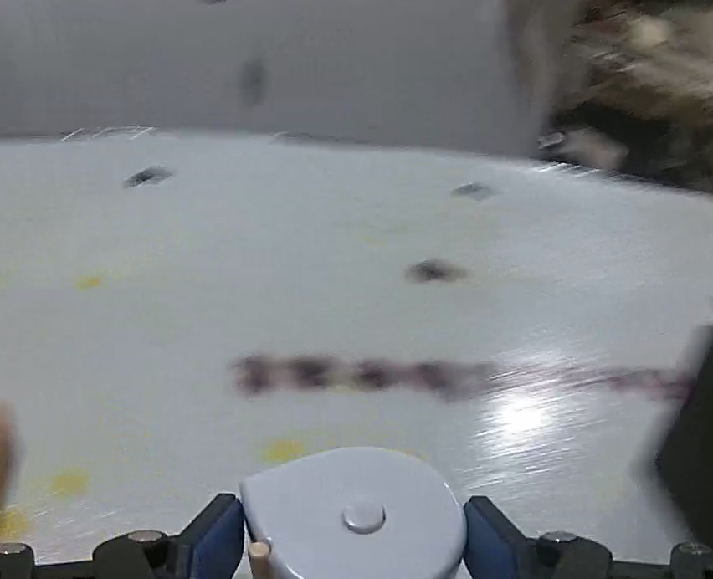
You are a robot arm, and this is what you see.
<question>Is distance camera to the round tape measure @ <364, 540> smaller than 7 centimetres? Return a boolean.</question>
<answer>false</answer>
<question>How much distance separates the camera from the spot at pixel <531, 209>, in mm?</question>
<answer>Approximately 482 millimetres.</answer>
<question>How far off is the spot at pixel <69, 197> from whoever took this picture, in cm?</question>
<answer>That's 38.9 centimetres.</answer>
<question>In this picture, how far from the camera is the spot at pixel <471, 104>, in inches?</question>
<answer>Around 44.8 inches.</answer>
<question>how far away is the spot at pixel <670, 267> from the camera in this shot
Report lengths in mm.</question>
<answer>About 432 millimetres.</answer>
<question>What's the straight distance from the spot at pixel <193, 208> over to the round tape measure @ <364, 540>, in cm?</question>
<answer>30.3 centimetres or so.</answer>
